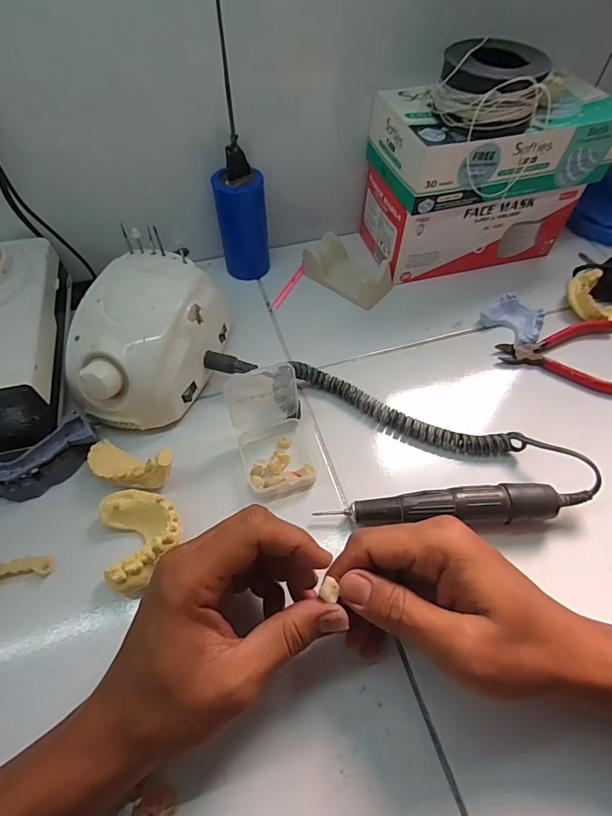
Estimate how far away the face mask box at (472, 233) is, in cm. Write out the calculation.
Edges: (361, 217), (558, 237)
Physical size ≈ 21.9 cm
Size in pixels = √((558 − 361)² + (237 − 217)²) = 198 px
Focal length ≈ 420 px
Distance from the camera = focal length × physical size ÷ size in pixels = 420 × 21.9 ÷ 198 = 46.5 cm
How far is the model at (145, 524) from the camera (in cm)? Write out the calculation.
Edges: (134, 489), (134, 595)
Physical size ≈ 7.5 cm
Size in pixels = 595 − 489 = 106 px
Distance from the camera = focal length × physical size ÷ size in pixels = 420 × 7.5 ÷ 106 = 29.7 cm
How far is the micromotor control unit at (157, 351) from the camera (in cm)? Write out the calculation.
Edges: (147, 249), (147, 431)
Physical size ≈ 15.6 cm
Size in pixels = 431 − 249 = 182 px
Distance from the camera = focal length × physical size ÷ size in pixels = 420 × 15.6 ÷ 182 = 36.0 cm
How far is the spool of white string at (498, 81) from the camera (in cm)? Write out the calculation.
Edges: (431, 90), (545, 89)
Physical size ≈ 9.5 cm
Size in pixels = √((545 − 431)² + (90 − 89)²) = 114 px
Distance from the camera = focal length × physical size ÷ size in pixels = 420 × 9.5 ÷ 114 = 35.0 cm
